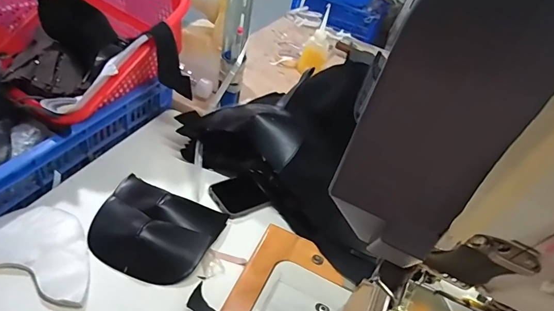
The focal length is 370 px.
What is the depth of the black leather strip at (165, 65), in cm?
61.3
